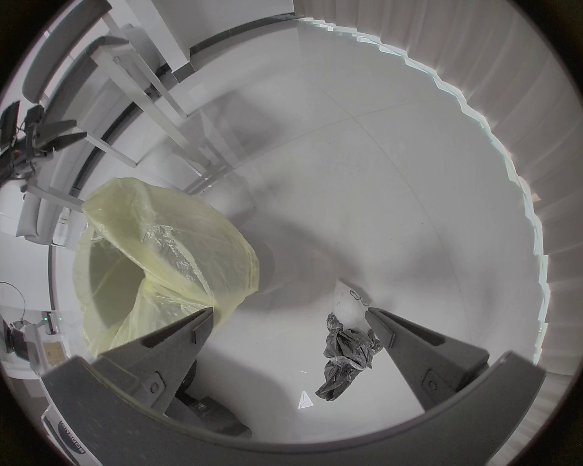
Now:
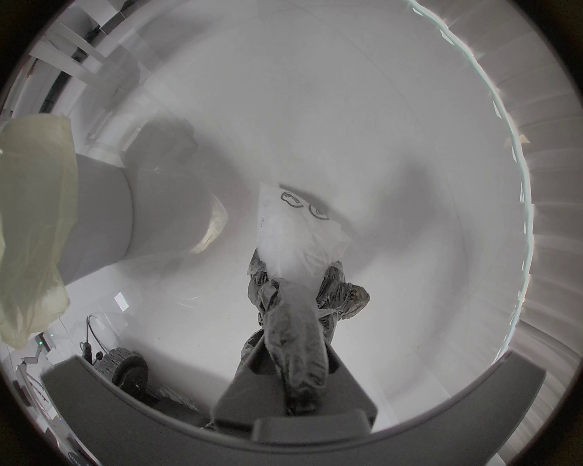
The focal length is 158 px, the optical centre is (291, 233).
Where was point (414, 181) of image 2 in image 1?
[425, 270]
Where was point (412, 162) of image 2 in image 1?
[425, 257]
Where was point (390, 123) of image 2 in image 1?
[412, 230]
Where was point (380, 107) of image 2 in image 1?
[407, 218]
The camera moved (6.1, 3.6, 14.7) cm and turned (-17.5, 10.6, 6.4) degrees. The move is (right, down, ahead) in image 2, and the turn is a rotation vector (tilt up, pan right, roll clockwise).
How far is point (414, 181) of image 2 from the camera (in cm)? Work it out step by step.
Match in image 1: (425, 270)
Lens distortion: too large to triangulate
Estimated depth ≈ 20.0 cm
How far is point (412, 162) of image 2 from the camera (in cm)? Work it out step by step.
Match in image 1: (425, 257)
Lens distortion: too large to triangulate
Estimated depth ≈ 19.7 cm
